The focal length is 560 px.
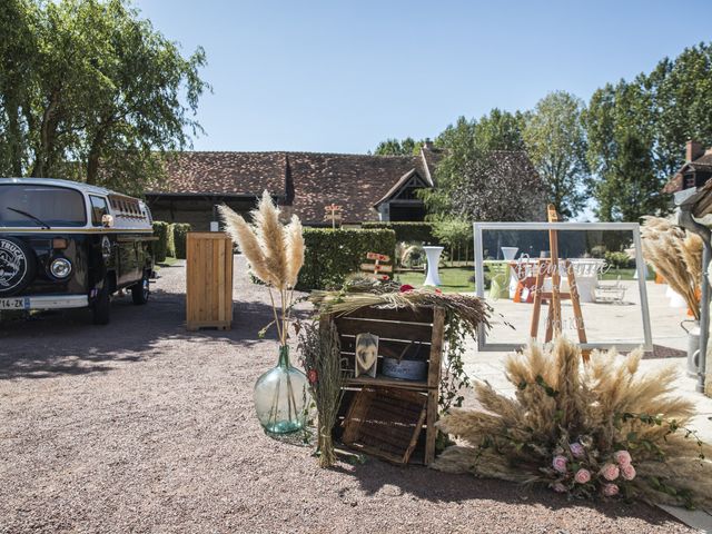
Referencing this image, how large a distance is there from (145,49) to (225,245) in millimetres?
7612

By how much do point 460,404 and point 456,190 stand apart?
25216 mm

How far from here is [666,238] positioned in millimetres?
6422

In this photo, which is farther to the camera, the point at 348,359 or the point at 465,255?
the point at 465,255

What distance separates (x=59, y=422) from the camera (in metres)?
4.55

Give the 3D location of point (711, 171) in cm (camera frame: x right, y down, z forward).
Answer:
(2035, -545, 3203)

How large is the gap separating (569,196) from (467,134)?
93.1ft

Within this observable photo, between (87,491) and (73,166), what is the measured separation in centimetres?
1306

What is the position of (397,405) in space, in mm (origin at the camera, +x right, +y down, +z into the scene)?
(310, 1030, 4160)

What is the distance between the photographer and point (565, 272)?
19.3 ft

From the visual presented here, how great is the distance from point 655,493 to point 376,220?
32547 mm

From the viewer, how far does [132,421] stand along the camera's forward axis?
15.1 feet

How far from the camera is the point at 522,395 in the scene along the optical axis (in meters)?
3.56

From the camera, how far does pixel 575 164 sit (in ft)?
172

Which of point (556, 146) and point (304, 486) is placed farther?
point (556, 146)

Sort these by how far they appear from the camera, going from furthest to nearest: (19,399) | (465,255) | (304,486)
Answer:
(465,255), (19,399), (304,486)

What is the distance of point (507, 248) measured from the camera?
605 cm

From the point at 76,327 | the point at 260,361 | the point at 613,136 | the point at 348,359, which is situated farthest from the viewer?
the point at 613,136

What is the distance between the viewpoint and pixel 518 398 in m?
3.63

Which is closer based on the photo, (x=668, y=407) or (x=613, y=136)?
(x=668, y=407)

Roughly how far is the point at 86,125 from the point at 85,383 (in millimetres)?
9643

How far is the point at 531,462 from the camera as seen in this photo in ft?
11.7

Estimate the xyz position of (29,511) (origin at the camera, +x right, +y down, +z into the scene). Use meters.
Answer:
(-1.78, 1.33, 3.06)
